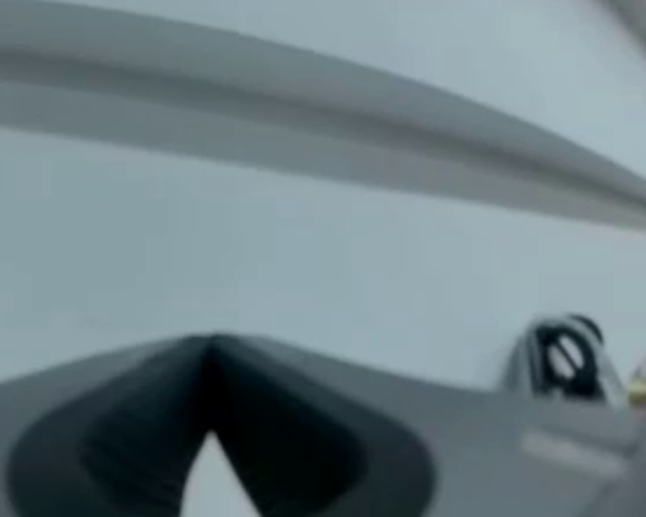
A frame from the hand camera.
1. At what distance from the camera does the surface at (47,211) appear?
428 millimetres
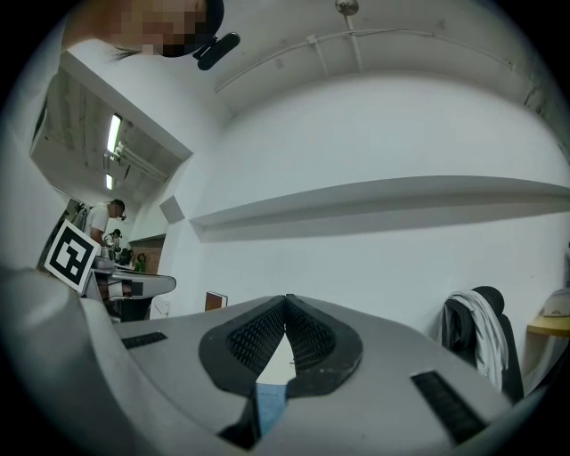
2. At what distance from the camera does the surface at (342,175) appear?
504 millimetres
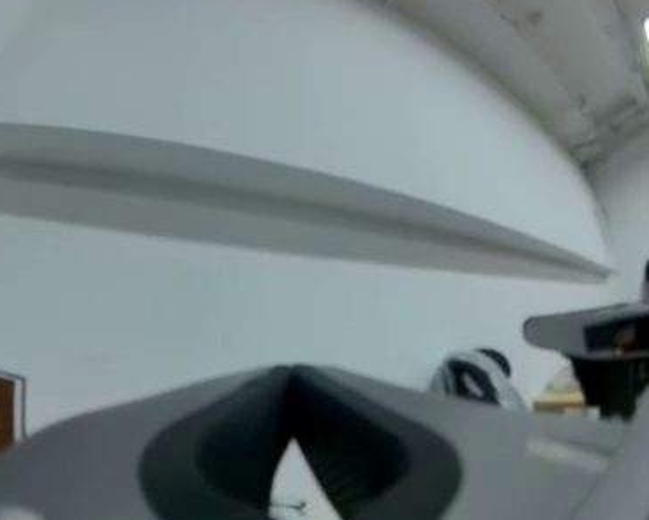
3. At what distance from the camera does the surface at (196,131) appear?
476 millimetres
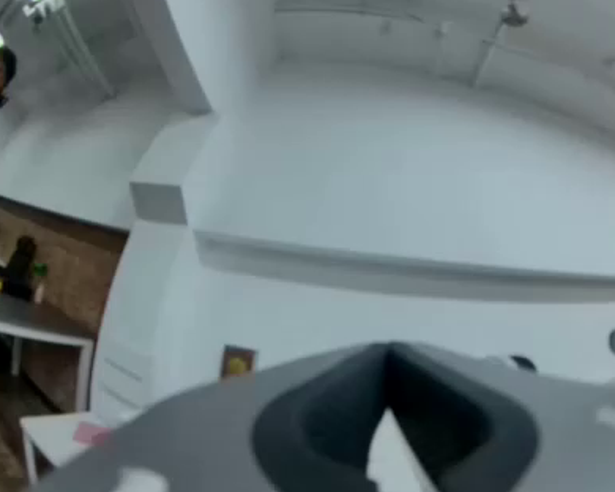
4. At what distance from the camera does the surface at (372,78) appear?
1563 millimetres
